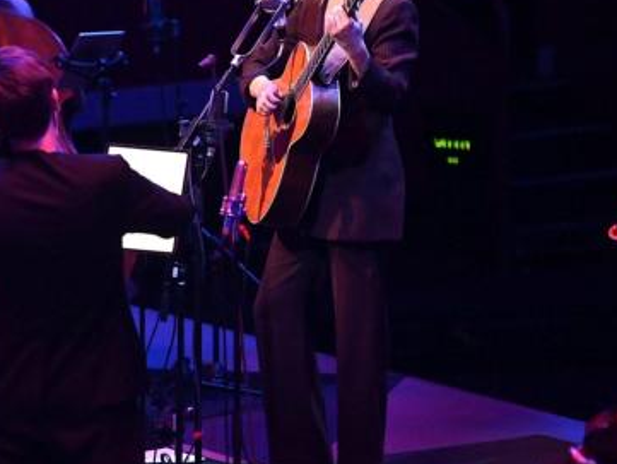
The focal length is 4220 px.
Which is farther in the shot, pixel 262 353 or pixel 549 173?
pixel 549 173

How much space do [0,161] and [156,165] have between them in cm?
238

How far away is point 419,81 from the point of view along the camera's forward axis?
20.0 meters

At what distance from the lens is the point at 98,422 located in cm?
840

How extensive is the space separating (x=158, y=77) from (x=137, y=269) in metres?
9.48

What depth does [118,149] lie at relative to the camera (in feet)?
37.2

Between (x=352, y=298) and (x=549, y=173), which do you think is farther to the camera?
(x=549, y=173)

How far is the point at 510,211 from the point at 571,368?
11.9ft

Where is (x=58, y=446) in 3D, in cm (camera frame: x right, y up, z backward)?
(-50, -43, -839)

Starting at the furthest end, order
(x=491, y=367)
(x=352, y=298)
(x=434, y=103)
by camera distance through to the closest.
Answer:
(x=434, y=103)
(x=491, y=367)
(x=352, y=298)

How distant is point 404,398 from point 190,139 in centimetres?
340

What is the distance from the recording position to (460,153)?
19.4 meters

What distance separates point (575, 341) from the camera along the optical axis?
16.7 metres

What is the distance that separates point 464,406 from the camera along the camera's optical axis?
1368 cm

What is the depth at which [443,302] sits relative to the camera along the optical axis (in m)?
17.8

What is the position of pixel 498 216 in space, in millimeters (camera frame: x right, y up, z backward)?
(862, 70, -19231)

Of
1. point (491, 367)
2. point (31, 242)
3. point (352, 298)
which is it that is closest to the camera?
point (31, 242)

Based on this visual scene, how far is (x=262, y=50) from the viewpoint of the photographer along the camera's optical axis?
1126cm

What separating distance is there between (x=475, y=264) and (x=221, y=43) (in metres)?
4.74

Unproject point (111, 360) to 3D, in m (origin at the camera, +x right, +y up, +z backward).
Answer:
(-0.39, -0.26, -8.41)

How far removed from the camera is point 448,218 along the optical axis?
1947 centimetres

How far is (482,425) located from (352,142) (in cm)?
256

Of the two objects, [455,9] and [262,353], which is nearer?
[262,353]
